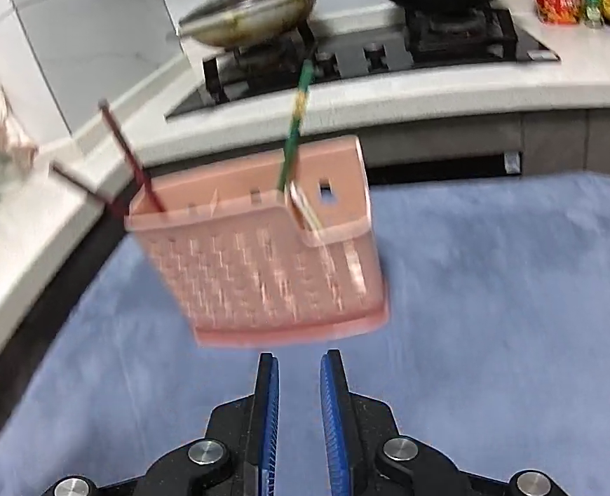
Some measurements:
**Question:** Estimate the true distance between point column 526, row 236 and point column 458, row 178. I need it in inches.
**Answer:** roughly 12.6 inches

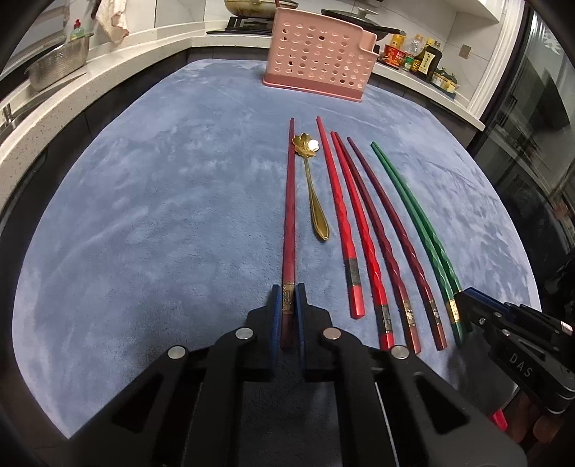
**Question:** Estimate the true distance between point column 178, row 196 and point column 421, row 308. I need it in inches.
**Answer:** roughly 7.9 inches

